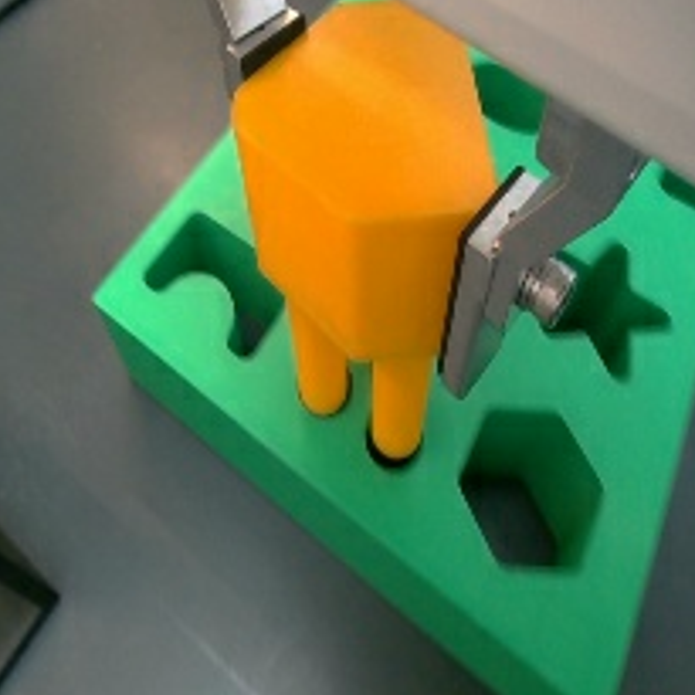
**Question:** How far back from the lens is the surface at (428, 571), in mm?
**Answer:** It's about 180 mm away.

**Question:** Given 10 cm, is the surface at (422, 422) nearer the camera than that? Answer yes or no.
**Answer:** No

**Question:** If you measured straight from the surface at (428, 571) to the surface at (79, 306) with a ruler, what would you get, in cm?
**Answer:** 21.5 cm or so.

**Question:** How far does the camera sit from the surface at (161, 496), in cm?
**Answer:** Around 24.1 cm.

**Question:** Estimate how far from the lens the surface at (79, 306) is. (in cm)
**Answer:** 28.4 cm or so.

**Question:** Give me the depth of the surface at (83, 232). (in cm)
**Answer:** The depth is 30.5 cm.

